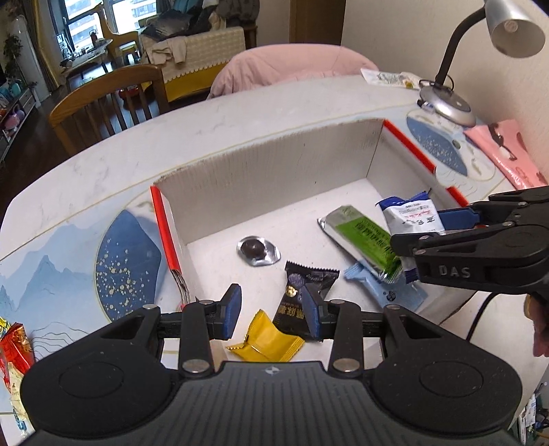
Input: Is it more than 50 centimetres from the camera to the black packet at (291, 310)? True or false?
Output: false
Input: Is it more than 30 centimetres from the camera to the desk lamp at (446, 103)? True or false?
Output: true
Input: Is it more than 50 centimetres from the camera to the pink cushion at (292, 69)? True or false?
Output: true
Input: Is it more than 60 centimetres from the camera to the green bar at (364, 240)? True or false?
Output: false
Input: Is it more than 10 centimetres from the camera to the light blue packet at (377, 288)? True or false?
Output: true
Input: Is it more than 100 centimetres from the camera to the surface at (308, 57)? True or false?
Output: false
